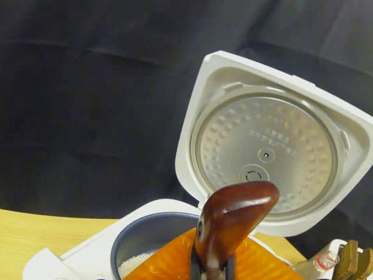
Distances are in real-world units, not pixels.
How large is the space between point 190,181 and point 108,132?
2.597 ft

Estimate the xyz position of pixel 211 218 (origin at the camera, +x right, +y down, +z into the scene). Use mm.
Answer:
(10, 37, 84)

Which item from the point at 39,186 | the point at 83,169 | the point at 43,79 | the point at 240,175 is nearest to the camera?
the point at 240,175

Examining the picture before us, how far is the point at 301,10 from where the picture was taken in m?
0.524

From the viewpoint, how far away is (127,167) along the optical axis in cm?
95.6

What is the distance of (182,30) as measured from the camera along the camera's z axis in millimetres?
765

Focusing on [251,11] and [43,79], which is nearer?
[251,11]

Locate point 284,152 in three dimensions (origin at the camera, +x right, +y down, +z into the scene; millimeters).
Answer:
(119, 17, 245)

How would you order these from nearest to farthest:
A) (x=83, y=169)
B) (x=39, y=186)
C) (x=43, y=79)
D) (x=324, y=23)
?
(x=324, y=23) < (x=43, y=79) < (x=39, y=186) < (x=83, y=169)

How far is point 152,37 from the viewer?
771 mm

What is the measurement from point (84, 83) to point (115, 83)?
0.141 m

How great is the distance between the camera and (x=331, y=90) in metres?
0.481

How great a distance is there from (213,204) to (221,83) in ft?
0.678

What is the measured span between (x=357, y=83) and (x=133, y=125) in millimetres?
836

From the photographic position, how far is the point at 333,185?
0.220 metres

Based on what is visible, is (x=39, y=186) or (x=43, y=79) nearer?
(x=43, y=79)

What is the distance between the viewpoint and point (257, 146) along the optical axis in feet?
0.852

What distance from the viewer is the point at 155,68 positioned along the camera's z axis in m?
0.852

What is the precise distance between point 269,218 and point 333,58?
20.71 inches

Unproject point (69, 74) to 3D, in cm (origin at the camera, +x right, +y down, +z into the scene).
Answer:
(-48.7, -29.8, 76.7)

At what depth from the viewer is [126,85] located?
88.5 centimetres

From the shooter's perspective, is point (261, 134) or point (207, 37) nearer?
point (261, 134)

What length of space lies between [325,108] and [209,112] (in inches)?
5.56
